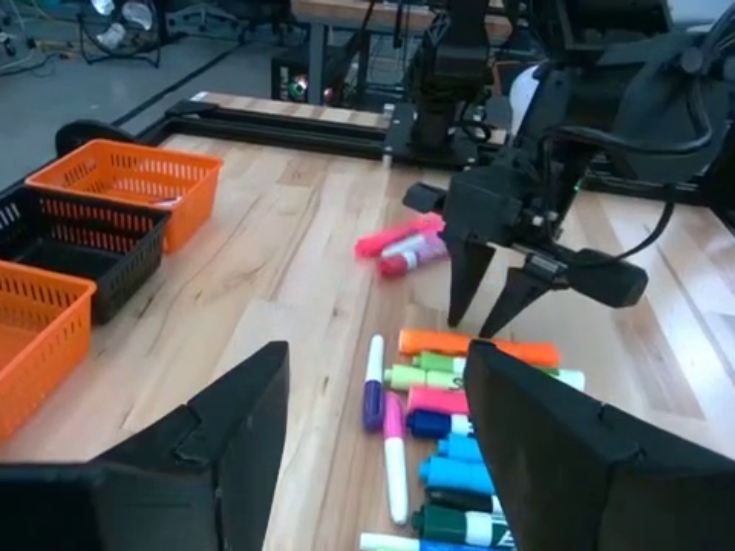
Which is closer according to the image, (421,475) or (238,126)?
(421,475)

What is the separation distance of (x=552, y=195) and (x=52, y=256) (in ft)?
1.396

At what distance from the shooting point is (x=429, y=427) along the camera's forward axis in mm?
320

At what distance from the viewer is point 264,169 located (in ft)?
2.064

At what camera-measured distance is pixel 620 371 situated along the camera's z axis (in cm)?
39.8

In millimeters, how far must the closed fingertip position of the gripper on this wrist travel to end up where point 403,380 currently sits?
247

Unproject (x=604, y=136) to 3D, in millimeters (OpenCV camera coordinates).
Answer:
(130, -77, 282)

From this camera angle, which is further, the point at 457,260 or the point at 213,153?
the point at 213,153

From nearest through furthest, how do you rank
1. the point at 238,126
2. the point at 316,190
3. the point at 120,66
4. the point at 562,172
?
the point at 562,172, the point at 316,190, the point at 238,126, the point at 120,66

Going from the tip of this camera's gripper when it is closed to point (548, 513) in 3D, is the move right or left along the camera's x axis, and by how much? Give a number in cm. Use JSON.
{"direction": "right", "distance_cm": 2.4}

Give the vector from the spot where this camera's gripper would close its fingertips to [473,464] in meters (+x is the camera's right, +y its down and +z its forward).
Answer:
(0.060, 0.093, 0.190)

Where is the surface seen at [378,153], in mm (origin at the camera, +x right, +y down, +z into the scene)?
(14, -165, 678)

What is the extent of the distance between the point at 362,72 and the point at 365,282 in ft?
8.234

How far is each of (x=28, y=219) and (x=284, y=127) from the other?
1.240ft

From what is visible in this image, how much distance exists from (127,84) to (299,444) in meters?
3.829

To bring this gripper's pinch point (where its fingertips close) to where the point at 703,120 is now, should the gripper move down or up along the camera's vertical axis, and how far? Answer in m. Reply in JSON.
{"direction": "up", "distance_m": 0.101}

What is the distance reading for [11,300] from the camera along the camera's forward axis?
344 mm

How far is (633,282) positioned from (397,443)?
179mm

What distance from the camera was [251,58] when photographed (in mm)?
4047

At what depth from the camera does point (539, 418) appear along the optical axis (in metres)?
0.077

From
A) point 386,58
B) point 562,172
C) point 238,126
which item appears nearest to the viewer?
point 562,172

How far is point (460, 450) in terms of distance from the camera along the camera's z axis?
0.306 metres

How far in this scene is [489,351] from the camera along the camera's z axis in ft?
0.333

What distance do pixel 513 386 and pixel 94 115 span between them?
3.508 metres

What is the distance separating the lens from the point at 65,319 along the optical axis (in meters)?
0.303

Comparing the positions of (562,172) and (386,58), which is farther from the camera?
(386,58)

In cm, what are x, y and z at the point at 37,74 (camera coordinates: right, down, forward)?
(-244.2, -149.3, 349.6)
